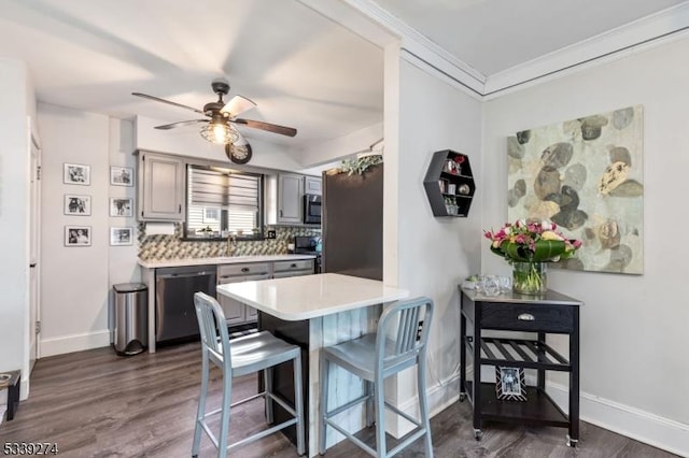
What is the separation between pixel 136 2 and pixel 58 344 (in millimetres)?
3378

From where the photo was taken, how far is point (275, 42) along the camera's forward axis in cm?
224

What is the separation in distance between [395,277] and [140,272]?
326 cm

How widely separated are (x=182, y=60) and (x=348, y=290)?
2116 mm

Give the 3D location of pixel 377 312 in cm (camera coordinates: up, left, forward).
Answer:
(-55, -22, 215)

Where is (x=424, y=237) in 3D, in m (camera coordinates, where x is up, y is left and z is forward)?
(-0.06, -0.55, 2.24)

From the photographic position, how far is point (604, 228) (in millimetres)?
2141

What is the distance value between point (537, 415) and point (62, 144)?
15.7ft

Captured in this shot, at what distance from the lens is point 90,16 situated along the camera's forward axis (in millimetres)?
1971

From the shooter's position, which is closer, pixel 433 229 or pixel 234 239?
pixel 433 229

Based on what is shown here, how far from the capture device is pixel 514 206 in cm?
252

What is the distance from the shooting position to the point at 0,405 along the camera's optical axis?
2.20 metres

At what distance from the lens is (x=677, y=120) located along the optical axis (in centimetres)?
191

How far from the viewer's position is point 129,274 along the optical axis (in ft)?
12.4

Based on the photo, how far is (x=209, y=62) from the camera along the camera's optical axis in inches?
98.0

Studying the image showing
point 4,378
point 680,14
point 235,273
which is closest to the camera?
point 680,14

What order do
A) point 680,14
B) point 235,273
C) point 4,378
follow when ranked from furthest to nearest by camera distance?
point 235,273
point 4,378
point 680,14

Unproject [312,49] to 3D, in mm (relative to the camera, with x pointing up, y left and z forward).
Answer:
(1274, 226, 2332)

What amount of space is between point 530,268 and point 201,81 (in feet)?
9.58

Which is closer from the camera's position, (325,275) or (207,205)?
(325,275)

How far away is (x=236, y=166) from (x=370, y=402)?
3.47 metres

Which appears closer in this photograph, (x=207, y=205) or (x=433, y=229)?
(x=433, y=229)

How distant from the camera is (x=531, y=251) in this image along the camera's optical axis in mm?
1977
